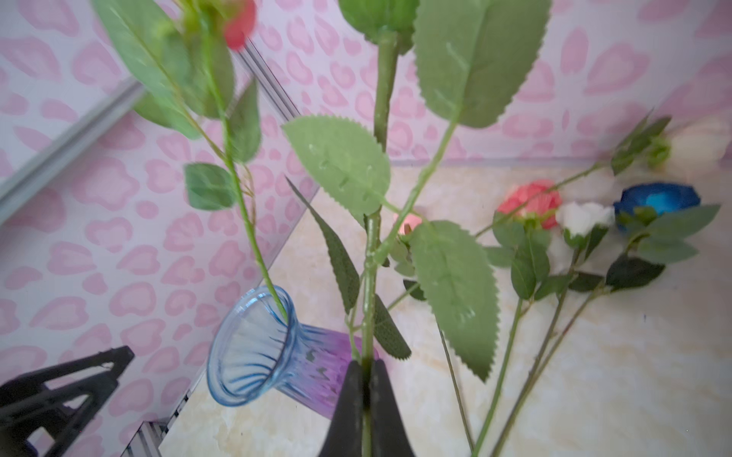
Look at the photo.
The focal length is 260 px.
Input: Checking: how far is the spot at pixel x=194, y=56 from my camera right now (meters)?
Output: 0.156 meters
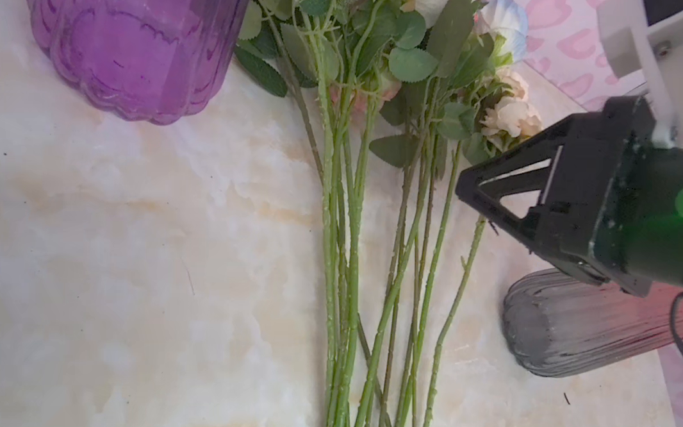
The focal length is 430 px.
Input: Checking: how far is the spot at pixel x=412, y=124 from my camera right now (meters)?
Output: 0.405 meters
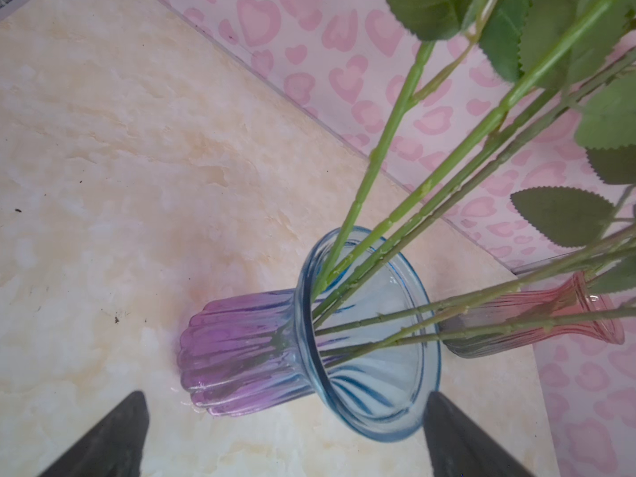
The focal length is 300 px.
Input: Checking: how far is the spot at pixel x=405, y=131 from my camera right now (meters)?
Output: 0.608 meters
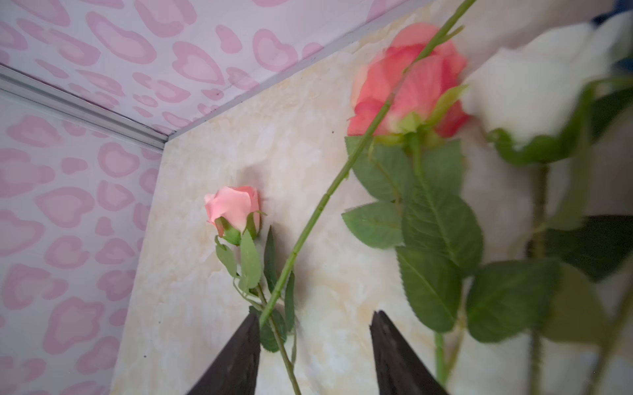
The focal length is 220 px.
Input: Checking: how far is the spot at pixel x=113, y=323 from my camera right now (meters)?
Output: 0.467 meters
